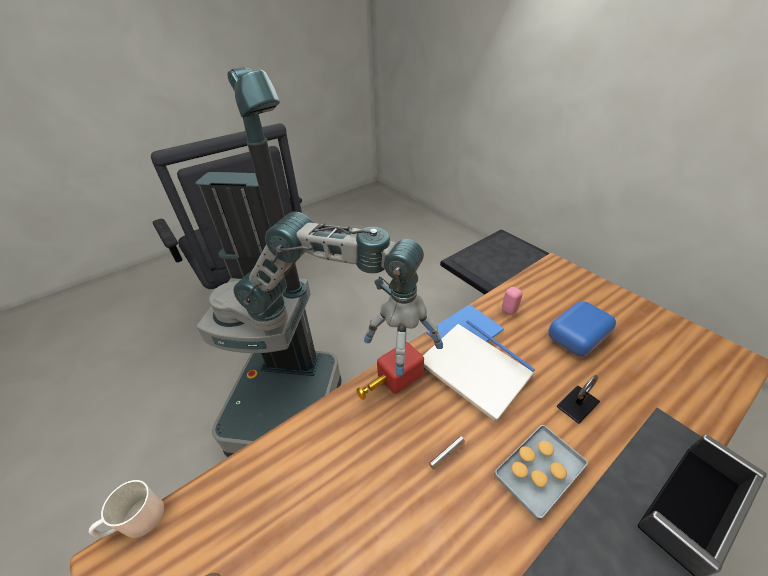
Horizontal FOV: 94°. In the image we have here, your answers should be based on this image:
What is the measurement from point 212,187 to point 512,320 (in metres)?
1.093

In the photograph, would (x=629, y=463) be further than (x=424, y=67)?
No

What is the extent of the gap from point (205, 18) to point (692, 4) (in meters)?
2.688

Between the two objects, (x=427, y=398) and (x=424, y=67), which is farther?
(x=424, y=67)

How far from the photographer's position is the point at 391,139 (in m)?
3.476

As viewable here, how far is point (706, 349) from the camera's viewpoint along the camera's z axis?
1.153 meters

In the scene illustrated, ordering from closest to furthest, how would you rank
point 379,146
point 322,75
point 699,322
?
point 699,322 < point 322,75 < point 379,146

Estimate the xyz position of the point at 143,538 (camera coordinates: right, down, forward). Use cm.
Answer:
(-53.5, 55.7, 79.8)

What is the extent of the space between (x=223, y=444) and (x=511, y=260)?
1.541 meters

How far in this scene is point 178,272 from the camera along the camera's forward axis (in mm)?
2773

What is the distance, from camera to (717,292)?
1.878 m

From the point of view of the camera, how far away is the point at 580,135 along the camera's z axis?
6.867ft

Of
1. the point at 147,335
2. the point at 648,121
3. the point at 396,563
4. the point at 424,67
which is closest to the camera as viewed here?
the point at 396,563

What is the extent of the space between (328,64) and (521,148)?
1770 millimetres

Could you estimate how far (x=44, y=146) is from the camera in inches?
86.88

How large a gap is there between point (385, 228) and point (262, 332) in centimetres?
218.2

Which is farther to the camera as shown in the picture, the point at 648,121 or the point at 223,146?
the point at 648,121

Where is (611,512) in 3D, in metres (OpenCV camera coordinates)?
(0.512, 0.505, 0.808)

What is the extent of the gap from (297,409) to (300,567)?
84.9 centimetres

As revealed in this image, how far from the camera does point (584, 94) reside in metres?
1.988

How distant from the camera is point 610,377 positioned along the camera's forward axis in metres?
1.083

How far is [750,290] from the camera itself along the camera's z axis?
5.793ft

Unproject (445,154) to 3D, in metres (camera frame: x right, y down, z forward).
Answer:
(0.513, -1.115, 2.998)
